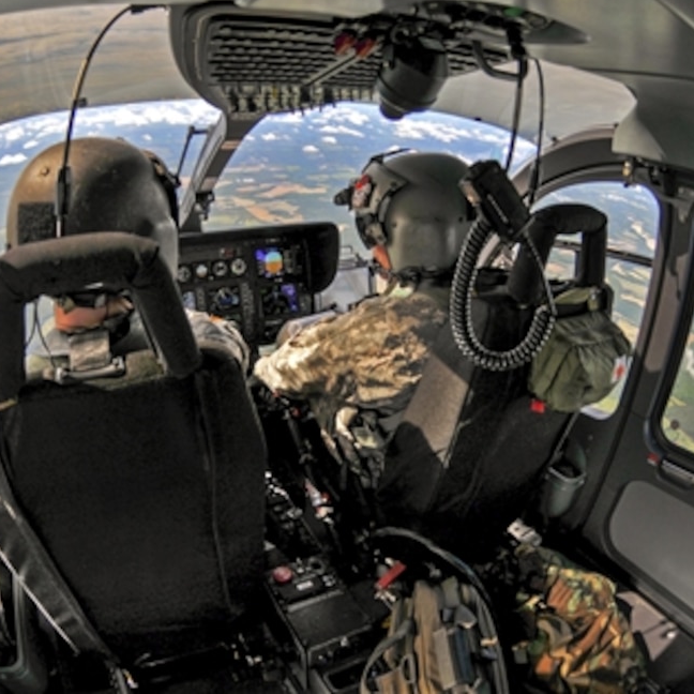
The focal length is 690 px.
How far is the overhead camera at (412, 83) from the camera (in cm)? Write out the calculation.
Opposite edges: (402, 38), (402, 118)
Actual size ~ 25.5 cm
Size in pixels = 118 - 38 = 80 px
Distance = focal length * actual size / size in pixels = 690 * 25.5 / 80 = 219.9 cm
